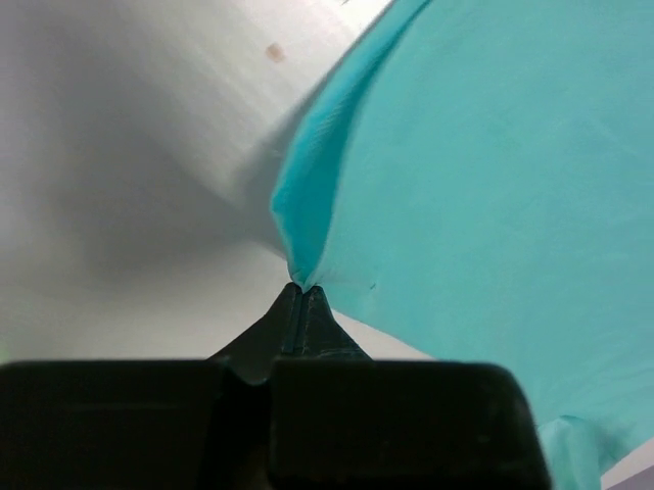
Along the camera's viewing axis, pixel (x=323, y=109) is 15.3 centimetres out.
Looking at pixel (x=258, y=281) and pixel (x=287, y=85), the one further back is pixel (x=258, y=281).
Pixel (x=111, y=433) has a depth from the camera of 3.1 centimetres.
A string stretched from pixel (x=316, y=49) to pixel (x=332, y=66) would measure 0.9 centimetres.
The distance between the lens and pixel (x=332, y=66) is 14.5 centimetres.
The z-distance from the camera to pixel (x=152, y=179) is 15.5 centimetres.
